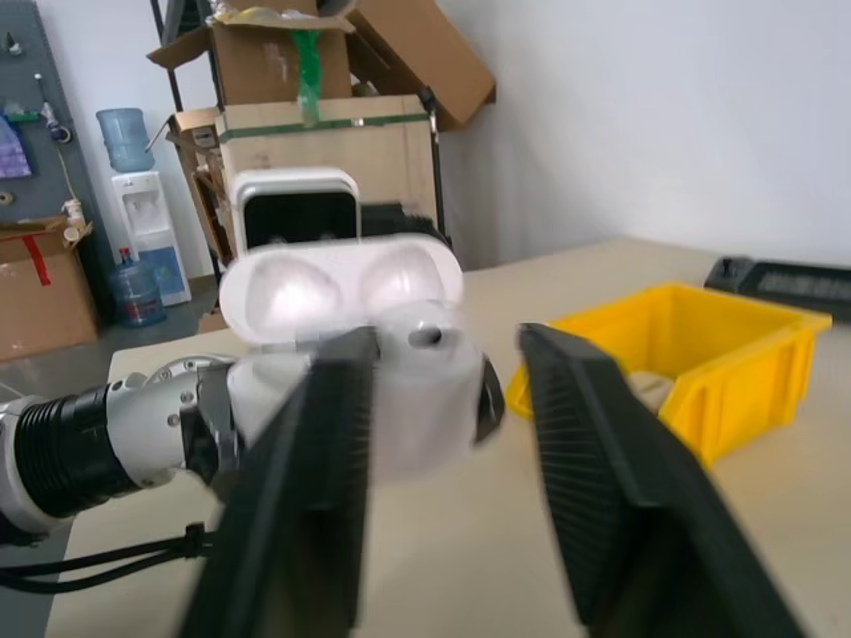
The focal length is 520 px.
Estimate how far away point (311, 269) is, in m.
0.145
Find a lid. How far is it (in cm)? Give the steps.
Position in the image: (290, 293)
Opposite edges: (220, 303), (460, 268)
Size in pixels = √((460 - 220)² + (303 - 268)²) = 243 px
True size ≈ 6.6 cm
Depth = focal length · true size / size in pixels = 520 · 6.6 / 243 = 14.1 cm
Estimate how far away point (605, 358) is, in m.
0.080
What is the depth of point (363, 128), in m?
1.031
